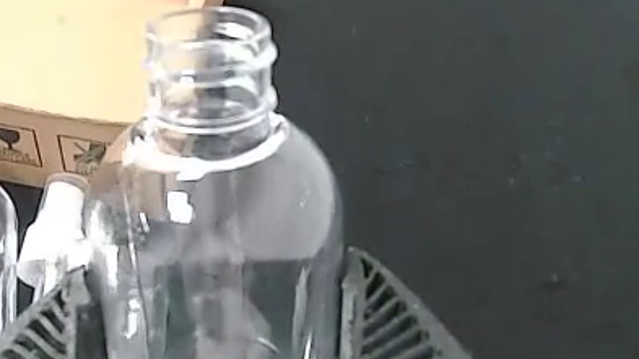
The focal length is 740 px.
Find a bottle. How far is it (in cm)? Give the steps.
Pixel: (212, 218)
Edges: (88, 279), (339, 279)
Apparent size = 339 - 88 = 251 px
Actual size ≈ 4.0 cm
Distance from the camera = focal length × actual size / apparent size = 740 × 4.0 / 251 = 11.8 cm
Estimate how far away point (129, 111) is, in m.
0.33
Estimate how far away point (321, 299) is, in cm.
11.7
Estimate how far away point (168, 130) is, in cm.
10.7
